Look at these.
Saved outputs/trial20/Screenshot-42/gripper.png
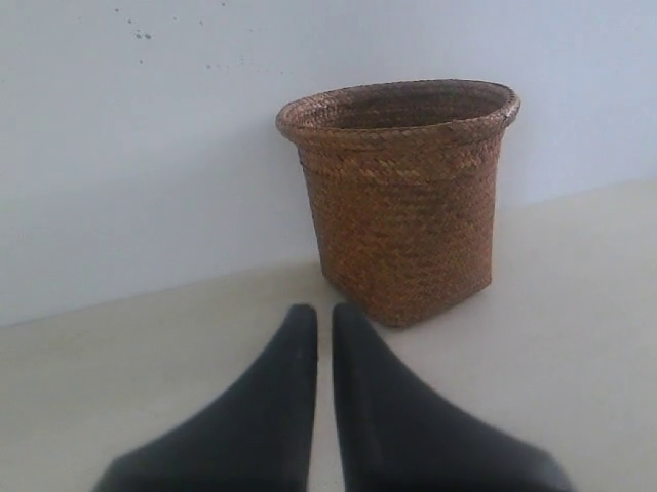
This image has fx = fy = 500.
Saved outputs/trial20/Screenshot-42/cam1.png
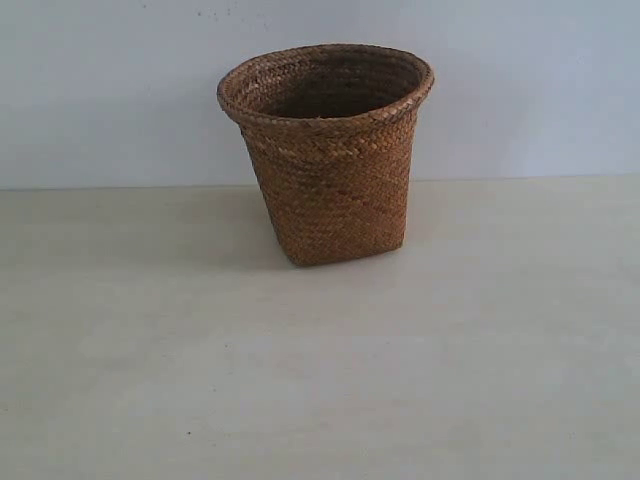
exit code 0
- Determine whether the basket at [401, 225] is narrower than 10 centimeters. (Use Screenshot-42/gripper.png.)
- nope
